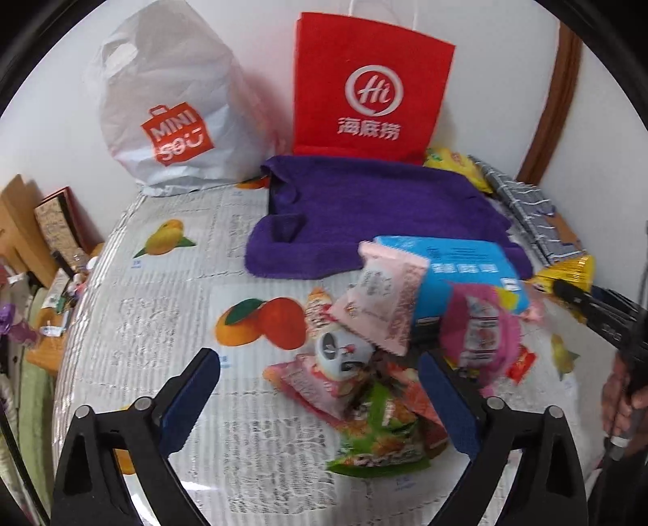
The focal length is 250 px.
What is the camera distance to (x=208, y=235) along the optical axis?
27.5 centimetres

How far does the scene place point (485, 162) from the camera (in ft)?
1.613

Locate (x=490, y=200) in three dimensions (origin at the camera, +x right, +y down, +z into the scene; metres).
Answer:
(0.356, -0.170, 0.411)

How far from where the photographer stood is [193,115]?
0.769 feet

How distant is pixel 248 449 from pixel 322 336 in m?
0.103

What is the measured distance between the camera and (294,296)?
233 mm

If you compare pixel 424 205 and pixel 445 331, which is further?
pixel 424 205

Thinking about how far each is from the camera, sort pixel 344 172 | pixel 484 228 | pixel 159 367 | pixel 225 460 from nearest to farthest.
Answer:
pixel 225 460, pixel 159 367, pixel 484 228, pixel 344 172

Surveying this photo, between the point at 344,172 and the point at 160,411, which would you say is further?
the point at 344,172

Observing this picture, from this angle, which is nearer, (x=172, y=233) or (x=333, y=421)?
(x=333, y=421)

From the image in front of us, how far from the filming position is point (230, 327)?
0.206 m

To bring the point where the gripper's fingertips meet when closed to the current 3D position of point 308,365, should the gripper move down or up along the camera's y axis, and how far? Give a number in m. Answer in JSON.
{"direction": "down", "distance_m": 0.019}

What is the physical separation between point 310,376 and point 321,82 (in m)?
0.352

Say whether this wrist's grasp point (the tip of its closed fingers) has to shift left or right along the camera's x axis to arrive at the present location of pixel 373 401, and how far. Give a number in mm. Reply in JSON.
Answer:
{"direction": "right", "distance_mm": 32}

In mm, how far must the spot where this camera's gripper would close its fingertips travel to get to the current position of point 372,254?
78

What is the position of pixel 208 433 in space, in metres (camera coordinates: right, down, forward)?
(-0.083, 0.113, 0.148)

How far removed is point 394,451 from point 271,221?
0.225m

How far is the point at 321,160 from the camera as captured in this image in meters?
0.352

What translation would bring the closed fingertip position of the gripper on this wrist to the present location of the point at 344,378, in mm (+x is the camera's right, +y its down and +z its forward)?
(15, 21, 7)

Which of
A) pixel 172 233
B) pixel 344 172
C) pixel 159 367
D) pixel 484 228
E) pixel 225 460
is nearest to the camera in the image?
pixel 225 460

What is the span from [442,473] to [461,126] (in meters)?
0.624

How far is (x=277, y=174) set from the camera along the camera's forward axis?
316 millimetres

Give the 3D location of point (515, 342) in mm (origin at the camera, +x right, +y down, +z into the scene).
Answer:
(138, 43, 132)

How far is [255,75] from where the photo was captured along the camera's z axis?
310 millimetres

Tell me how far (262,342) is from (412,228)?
0.772ft

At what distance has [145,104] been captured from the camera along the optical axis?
7.50 inches
